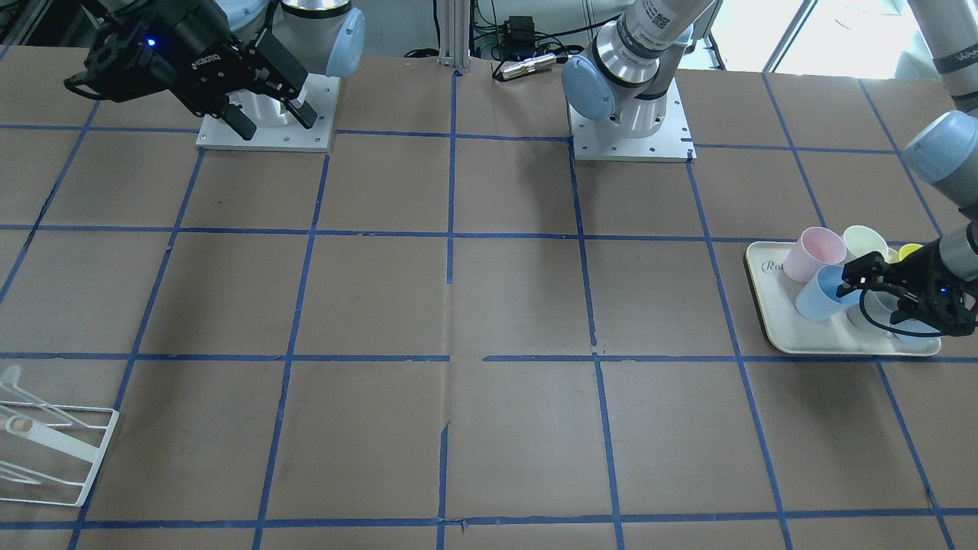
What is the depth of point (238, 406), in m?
0.800
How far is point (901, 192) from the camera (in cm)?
107.2
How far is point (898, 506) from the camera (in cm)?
77.2
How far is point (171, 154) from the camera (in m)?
1.037
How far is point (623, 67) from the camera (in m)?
0.850
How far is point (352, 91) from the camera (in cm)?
114.6
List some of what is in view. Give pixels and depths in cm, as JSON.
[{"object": "black power adapter", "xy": [521, 28], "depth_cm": 227.5}, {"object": "aluminium frame post", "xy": [454, 14], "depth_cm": 108.8}, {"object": "pink plastic cup", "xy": [817, 247], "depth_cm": 93.4}, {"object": "white wire cup rack", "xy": [86, 430], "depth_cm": 77.0}, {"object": "silver metal cylinder connector", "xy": [544, 63], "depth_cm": 119.9}]
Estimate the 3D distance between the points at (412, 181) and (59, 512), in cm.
73.0
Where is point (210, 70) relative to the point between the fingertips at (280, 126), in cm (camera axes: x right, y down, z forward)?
-3.9, -3.3, -7.0
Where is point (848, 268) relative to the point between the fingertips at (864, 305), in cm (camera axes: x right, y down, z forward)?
-5.3, -5.7, -4.1
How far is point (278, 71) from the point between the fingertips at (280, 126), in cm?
9.9
